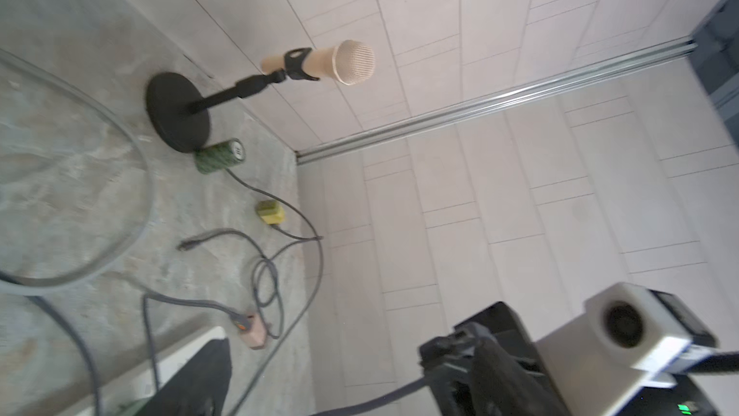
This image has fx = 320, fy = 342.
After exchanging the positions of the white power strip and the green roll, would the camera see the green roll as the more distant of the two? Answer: no
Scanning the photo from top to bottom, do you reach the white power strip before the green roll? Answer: no
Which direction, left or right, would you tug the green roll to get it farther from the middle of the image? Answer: left
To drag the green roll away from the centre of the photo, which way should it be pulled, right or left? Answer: left
